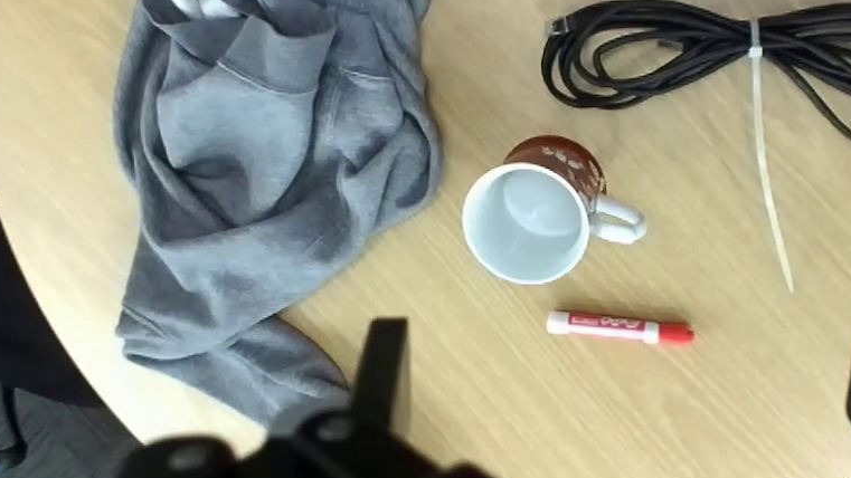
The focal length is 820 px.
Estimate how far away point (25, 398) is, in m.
2.021
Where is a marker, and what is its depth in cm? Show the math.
Pixel: (607, 326)
Edge pixels: (547, 321), (694, 336)
Size in the image = √((694 - 547)² + (336 - 321)²) = 148 px
Actual size ≈ 12.1 cm
Distance from the camera = focal length × actual size / size in the image = 820 × 12.1 / 148 = 67.0 cm
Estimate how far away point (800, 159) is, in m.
0.609
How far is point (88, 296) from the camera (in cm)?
84.7
